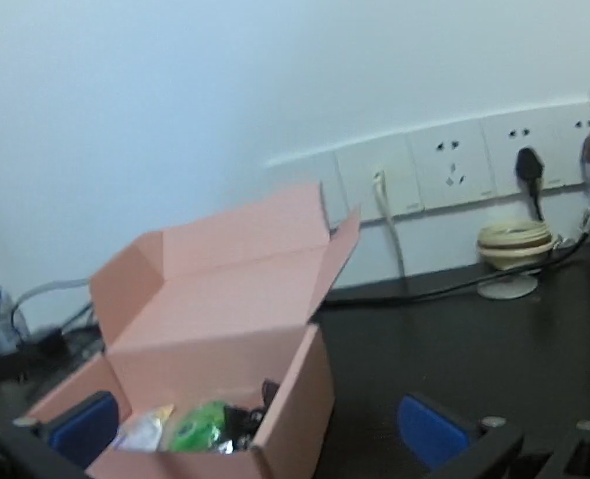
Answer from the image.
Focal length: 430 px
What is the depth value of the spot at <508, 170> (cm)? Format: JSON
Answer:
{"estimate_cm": 43.4}
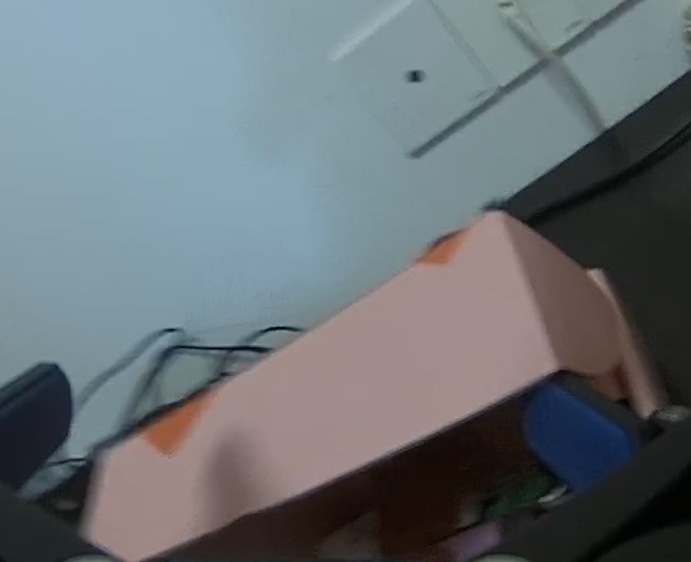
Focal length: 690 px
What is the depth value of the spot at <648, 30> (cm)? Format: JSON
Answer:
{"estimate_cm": 45.0}
